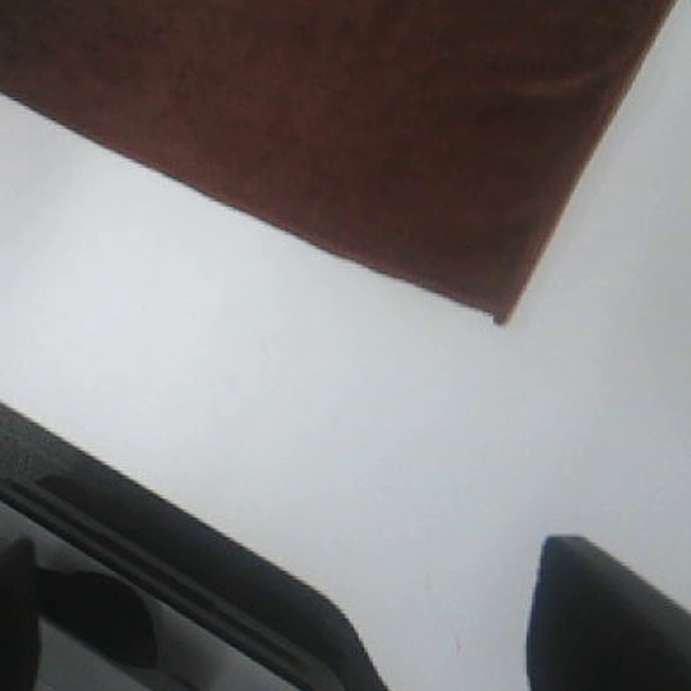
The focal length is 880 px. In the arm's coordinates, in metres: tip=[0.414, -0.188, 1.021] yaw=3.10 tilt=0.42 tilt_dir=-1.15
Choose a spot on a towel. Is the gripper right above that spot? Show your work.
Towel: pixel (317, 103)
Where the gripper would land: (389, 447)
Gap right in the picture ≈ -0.036 m
Gap up in the picture ≈ 0.159 m
Picture right, in the arm's axes = (cos(yaw), sin(yaw)) = (cos(3.10), sin(3.10)) = (-0.999, 0.042)
Picture up, in the arm's axes = (-sin(yaw), cos(yaw)) = (-0.042, -0.999)
Move = gap right · picture right + gap up · picture up = -0.036 · (-0.999, 0.042) + 0.159 · (-0.042, -0.999) = (0.029, -0.160) m
Target = tip + move = (0.414, -0.188) + (0.029, -0.160) = (0.443, -0.348) m
Length of the move = √(0.029² + (-0.160)²) = 0.163 m
Lined up (within 0.02 m)? 0.163 ≥ 0.02, so no
